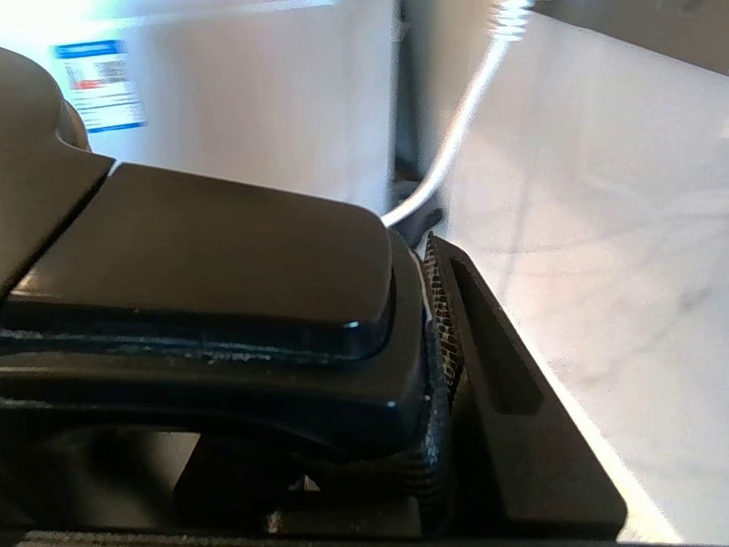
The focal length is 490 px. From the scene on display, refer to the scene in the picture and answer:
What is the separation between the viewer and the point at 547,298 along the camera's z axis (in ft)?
1.255

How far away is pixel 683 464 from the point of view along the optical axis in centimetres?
28.8

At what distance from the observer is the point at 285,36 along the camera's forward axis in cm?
37.2

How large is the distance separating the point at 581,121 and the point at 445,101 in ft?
0.488

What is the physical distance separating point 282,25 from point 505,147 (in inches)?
7.68

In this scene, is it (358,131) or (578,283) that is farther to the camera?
(358,131)

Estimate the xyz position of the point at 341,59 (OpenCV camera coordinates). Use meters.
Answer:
(-0.019, -0.174, 0.399)

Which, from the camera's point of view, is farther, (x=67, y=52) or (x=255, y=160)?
(x=255, y=160)

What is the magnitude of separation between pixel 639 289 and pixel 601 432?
0.116 meters

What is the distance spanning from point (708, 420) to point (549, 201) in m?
0.164

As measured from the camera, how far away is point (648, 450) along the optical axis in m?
0.310

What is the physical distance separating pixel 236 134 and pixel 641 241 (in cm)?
30.3

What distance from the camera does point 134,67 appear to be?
346mm

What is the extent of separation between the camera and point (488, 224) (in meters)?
0.442

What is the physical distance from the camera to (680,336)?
27.4cm

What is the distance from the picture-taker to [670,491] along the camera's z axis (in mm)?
300

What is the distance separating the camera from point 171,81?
14.18 inches

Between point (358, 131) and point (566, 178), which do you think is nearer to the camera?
point (566, 178)

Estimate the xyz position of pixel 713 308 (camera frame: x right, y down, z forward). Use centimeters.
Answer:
(17.3, 1.7, 25.1)

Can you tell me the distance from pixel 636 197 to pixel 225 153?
30.4cm

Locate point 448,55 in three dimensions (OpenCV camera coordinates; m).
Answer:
(0.068, -0.178, 0.403)
